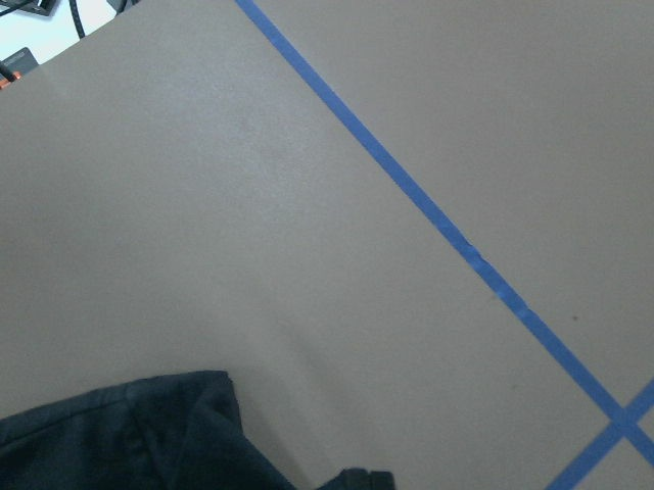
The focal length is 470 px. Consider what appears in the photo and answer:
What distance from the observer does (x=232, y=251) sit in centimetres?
28.8

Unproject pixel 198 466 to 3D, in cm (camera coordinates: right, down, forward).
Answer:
(-6.6, 11.4, 24.1)

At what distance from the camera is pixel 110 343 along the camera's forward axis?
0.897 feet

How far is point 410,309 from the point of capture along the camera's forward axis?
0.279 metres

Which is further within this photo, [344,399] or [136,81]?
[136,81]

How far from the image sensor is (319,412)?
0.867ft

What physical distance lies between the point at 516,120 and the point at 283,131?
6.03 inches

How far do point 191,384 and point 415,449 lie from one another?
0.128 m

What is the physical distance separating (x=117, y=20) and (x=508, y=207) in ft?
0.965

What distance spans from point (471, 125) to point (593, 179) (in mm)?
84

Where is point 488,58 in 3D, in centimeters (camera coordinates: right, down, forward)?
(11.0, -12.6, 32.3)

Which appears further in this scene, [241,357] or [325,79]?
[325,79]

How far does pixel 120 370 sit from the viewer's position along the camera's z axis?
270mm

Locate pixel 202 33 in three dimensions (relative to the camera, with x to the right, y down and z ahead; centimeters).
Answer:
(-8.7, -14.6, 32.7)

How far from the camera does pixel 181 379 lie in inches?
10.31

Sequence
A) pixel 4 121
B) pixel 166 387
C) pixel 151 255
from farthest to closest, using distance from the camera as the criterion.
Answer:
1. pixel 4 121
2. pixel 151 255
3. pixel 166 387

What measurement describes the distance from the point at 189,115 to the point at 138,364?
0.160 m

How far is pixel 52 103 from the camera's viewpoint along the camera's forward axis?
1.024 feet

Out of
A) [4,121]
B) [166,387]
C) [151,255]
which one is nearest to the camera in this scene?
[166,387]

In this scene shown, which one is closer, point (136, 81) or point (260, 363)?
point (260, 363)

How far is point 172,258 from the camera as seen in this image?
28.6 centimetres

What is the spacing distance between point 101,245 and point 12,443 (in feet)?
0.386

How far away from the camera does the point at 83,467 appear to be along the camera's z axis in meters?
0.253
